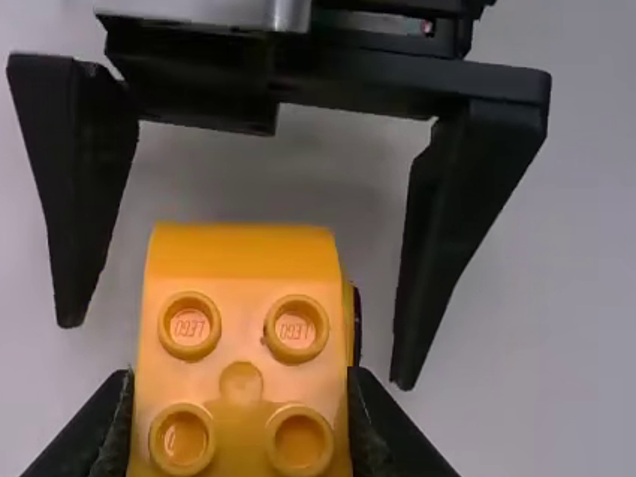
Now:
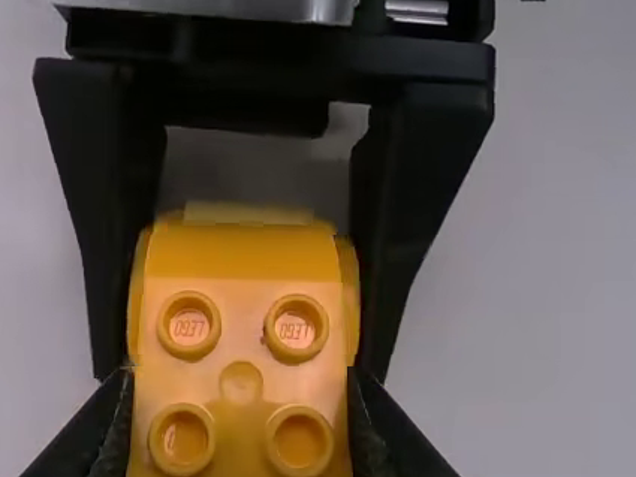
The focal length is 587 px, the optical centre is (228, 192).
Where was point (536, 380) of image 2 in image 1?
[554, 408]
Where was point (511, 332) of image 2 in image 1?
[535, 364]
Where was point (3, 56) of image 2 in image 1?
hidden
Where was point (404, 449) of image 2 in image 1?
on the gripper
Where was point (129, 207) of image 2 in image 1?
moved
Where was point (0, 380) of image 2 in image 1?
[101, 364]
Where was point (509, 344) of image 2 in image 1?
[533, 374]
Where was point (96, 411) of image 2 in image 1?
on the gripper
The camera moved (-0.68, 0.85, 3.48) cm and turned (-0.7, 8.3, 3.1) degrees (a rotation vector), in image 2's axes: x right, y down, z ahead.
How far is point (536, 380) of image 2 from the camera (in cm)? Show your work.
Match in image 1: (554, 408)
Lens distortion: small
With the camera's turn undone = (554, 408) rotated by (0.7, -8.3, -3.1) degrees = (459, 371)
Disparity in x = 459 − 536 = -77 px
Pixels from centre = 459 − 228 = 231 px
Depth = (focal length × move right − pixels from centre × move ahead) ÷ disparity = (587 × (-0.68) − 231 × 3.48) ÷ (-77) = (-399.16 − 803.88) ÷ (-77) = -1203.04 ÷ (-77) = 15.6 cm
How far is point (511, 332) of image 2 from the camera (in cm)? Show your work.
Match in image 1: (535, 364)
Lens distortion: small
With the camera's turn undone = (535, 364) rotated by (0.7, -8.3, -3.1) degrees = (441, 332)
Disparity in x = 441 − 511 = -70 px
Pixels from centre = 441 − 228 = 213 px
Depth = (focal length × move right − pixels from centre × move ahead) ÷ disparity = (587 × (-0.68) − 213 × 3.48) ÷ (-70) = (-399.16 − 741.24) ÷ (-70) = -1140.4 ÷ (-70) = 16.3 cm
